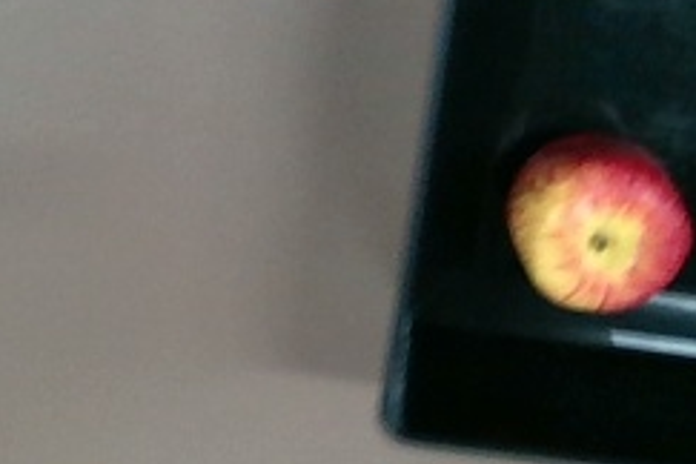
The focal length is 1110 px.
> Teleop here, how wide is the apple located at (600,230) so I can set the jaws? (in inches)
around 2.7in
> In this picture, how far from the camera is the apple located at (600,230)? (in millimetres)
around 445mm
